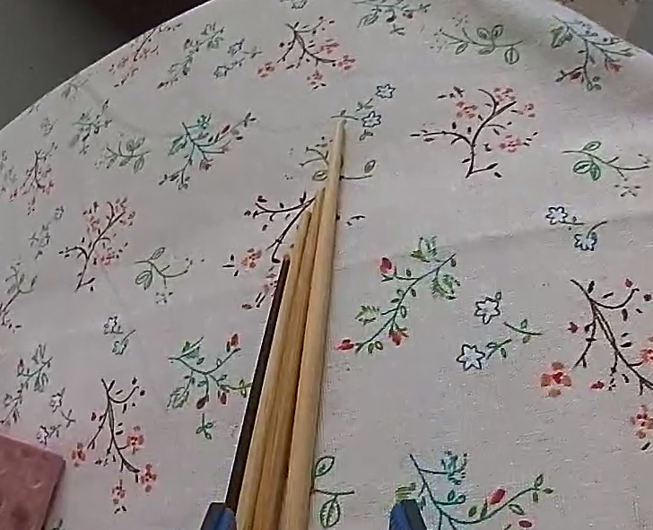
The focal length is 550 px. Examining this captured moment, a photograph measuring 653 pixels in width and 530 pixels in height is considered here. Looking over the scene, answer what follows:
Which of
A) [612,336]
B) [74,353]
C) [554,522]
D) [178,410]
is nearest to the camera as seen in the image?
[554,522]

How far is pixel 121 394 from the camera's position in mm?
228

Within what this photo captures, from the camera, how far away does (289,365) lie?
20.0cm

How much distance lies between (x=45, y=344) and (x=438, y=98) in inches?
9.10

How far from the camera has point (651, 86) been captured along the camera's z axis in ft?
0.684

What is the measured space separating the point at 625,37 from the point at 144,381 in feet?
1.255

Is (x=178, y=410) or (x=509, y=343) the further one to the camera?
(x=178, y=410)

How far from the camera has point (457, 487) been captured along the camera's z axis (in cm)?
16.0

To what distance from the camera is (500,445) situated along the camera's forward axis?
0.531ft

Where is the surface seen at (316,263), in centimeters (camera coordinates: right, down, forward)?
(-0.4, -0.1, 21.7)

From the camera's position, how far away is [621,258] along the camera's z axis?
0.177 m

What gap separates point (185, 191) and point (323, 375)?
0.130m

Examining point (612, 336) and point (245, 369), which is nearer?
point (612, 336)

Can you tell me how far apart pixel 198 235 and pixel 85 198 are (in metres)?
0.098

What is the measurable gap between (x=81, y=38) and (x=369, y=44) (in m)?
0.782

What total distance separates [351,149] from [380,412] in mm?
121

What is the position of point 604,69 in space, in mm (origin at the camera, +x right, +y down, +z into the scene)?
(123, -95, 219)

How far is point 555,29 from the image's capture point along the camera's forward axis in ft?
0.760

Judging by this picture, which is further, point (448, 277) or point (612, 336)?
point (448, 277)

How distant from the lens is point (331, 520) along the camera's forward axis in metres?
0.169

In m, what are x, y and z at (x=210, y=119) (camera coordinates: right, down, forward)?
(-0.061, -0.080, 0.288)

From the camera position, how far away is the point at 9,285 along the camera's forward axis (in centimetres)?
30.4

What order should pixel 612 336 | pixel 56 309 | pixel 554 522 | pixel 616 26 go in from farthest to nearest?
pixel 616 26
pixel 56 309
pixel 612 336
pixel 554 522
